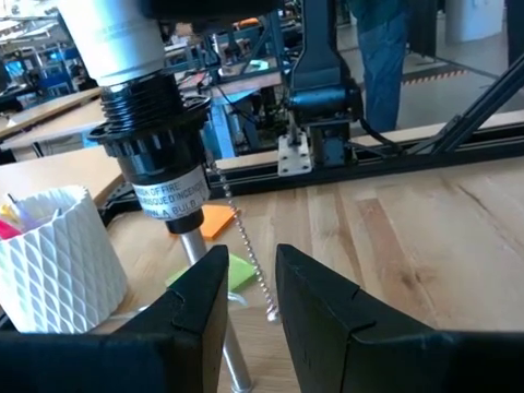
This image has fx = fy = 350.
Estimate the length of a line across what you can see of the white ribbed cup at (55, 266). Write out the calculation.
True size ≈ 14.8 cm
Edge pixels: (15, 204), (94, 326)
Size in pixels = sqrt((94 - 15)^2 + (326 - 204)^2) = 145 px
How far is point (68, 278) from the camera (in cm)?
32.8
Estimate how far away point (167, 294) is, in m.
0.072
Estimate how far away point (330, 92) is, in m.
0.459
